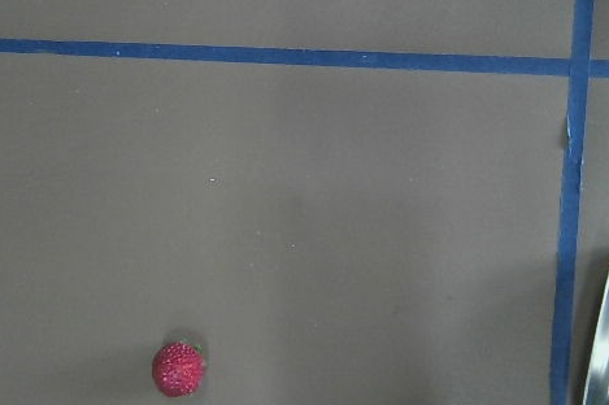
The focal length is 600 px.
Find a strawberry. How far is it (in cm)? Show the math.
Position in the image: (178, 369)
Edges: (153, 360), (201, 379)
Size in pixels = sqrt((201 - 153)^2 + (379 - 360)^2) = 52 px
Real size ≈ 3.1 cm
Distance from the camera = focal length * real size / size in pixels = 600 * 3.1 / 52 = 35.8 cm
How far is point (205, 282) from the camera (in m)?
0.38
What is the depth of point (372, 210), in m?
0.36
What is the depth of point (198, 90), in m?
0.39
